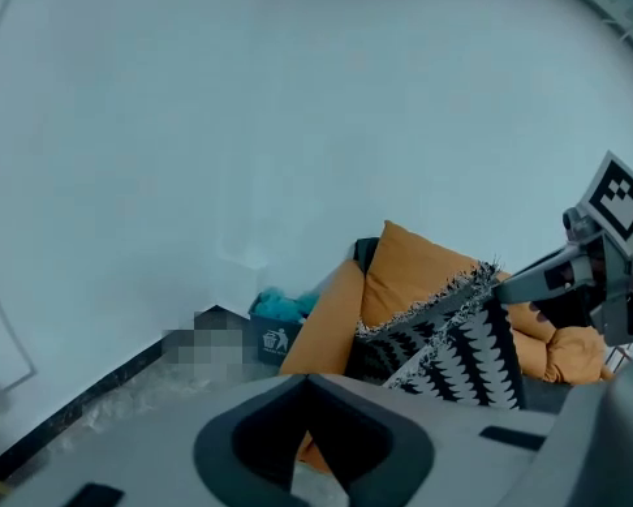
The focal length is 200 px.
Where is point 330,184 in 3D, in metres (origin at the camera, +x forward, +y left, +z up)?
(0.819, -0.058, 0.291)

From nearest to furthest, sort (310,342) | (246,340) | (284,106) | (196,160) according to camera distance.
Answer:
(310,342)
(196,160)
(284,106)
(246,340)

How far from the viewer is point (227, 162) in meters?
0.859

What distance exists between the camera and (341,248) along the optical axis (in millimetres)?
855

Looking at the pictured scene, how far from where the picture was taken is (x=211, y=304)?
94.6cm

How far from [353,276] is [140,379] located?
910mm

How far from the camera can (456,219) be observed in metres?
0.710

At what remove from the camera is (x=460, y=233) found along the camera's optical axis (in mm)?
714

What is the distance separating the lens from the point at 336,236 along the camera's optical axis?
2.796ft

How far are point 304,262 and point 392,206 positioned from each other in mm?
453

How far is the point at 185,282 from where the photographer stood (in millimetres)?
753

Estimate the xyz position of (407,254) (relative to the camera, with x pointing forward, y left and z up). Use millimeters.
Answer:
(626, -298, 0)

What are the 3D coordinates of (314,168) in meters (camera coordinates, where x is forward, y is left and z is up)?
(0.821, 0.006, 0.362)

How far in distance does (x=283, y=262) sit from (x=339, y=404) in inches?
34.84

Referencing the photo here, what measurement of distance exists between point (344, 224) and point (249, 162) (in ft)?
1.741

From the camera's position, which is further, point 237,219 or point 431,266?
point 237,219

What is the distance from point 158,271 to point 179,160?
42.2cm

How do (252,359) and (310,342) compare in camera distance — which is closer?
(310,342)

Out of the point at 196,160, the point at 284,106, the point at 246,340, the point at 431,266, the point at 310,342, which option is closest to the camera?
the point at 310,342

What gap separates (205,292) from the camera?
2.912 ft

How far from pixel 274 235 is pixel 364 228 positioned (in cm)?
41.1

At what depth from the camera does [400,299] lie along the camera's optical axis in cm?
58.9

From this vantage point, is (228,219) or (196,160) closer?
(196,160)
